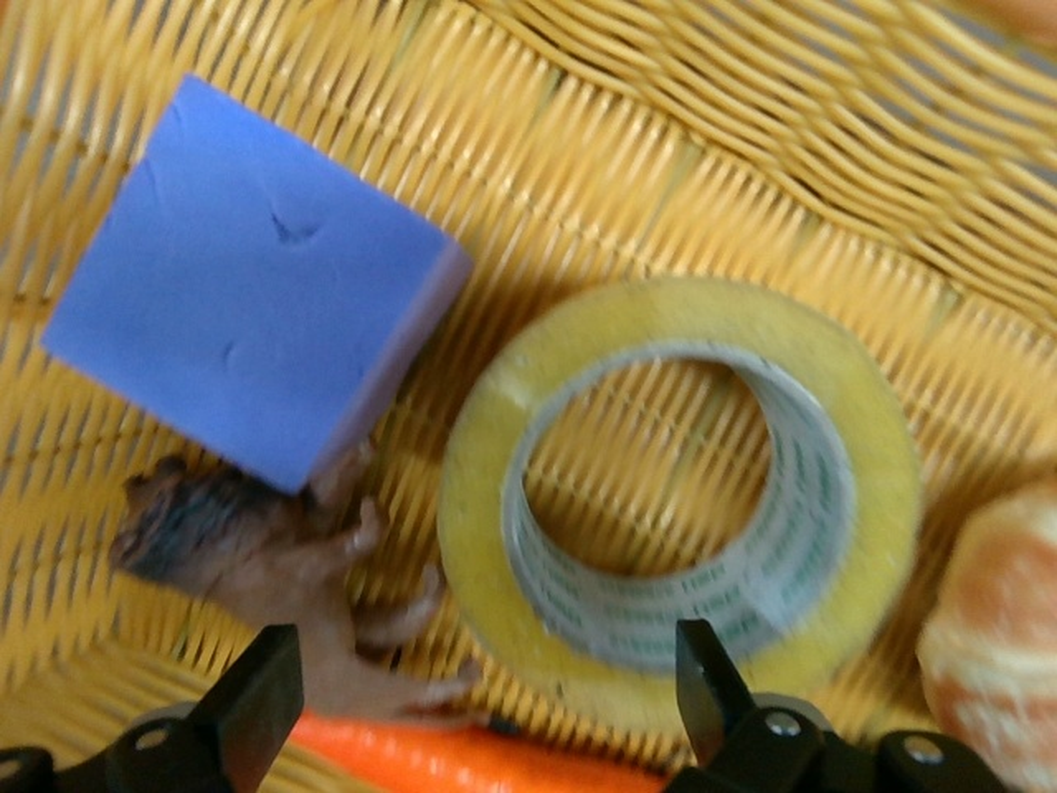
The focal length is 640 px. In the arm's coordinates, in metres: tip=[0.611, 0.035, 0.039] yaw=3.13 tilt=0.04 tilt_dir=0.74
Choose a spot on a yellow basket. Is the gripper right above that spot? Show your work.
Yellow basket: pixel (849, 156)
Going straight down, the gripper lands at: (490, 631)
Error right in the image ~ 0.091 m
Error up in the image ~ 0.118 m
Image right, in the arm's axes = (cos(yaw), sin(yaw)) = (cos(3.13), sin(3.13)) = (-1.000, 0.012)
Image up, in the arm's axes = (-sin(yaw), cos(yaw)) = (-0.012, -1.000)
Move = error right * image right + error up * image up = 0.091 * (-1.000, 0.012) + 0.118 * (-0.012, -1.000) = (-0.092, -0.117) m
Goal = tip + move = (0.611, 0.035) + (-0.092, -0.117) = (0.519, -0.082) m
Distance to move = sqrt((-0.092)**2 + (-0.117)**2) = 0.149 m
Lined up (within 0.02 m)? 0.149 >= 0.02, so no
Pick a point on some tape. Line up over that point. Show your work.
Tape: pixel (798, 593)
Going straight down, the gripper lands at: (490, 631)
Error right in the image ~ 0.076 m
Error up in the image ~ 0.012 m
Image right, in the arm's axes = (cos(yaw), sin(yaw)) = (cos(3.13), sin(3.13)) = (-1.000, 0.012)
Image up, in the arm's axes = (-sin(yaw), cos(yaw)) = (-0.012, -1.000)
Move = error right * image right + error up * image up = 0.076 * (-1.000, 0.012) + 0.012 * (-0.012, -1.000) = (-0.076, -0.011) m
Goal = tip + move = (0.611, 0.035) + (-0.076, -0.011) = (0.535, 0.024) m
Distance to move = sqrt((-0.076)**2 + (-0.011)**2) = 0.077 m
Lined up to begin with (within 0.02 m)? 0.077 >= 0.02, so no
